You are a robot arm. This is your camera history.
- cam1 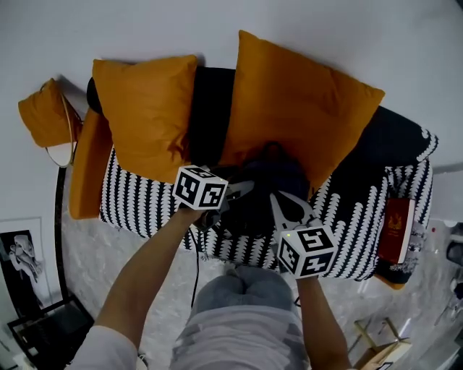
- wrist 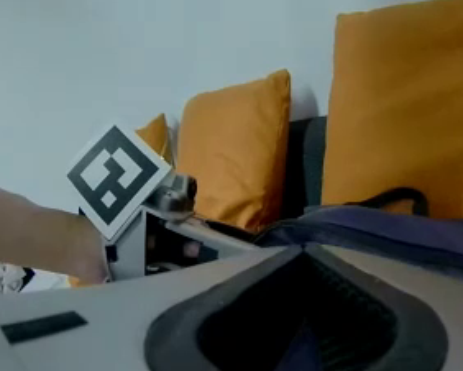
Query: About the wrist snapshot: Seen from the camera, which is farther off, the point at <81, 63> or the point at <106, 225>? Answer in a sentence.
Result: Of the point at <81, 63> and the point at <106, 225>, the one with the larger depth is the point at <81, 63>.
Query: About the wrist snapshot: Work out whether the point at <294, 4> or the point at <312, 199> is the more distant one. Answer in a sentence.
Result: Of the point at <294, 4> and the point at <312, 199>, the more remote from the camera is the point at <312, 199>.
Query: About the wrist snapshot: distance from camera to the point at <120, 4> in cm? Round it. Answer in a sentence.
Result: From the look of it, the point at <120, 4> is 84 centimetres from the camera.
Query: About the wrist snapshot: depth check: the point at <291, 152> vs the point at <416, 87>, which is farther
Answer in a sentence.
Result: Comparing the point at <416, 87> and the point at <291, 152>, the more distant object is the point at <291, 152>.
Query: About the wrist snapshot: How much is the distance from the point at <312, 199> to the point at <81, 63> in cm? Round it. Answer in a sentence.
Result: distance from the point at <312, 199> to the point at <81, 63> is roughly 170 centimetres
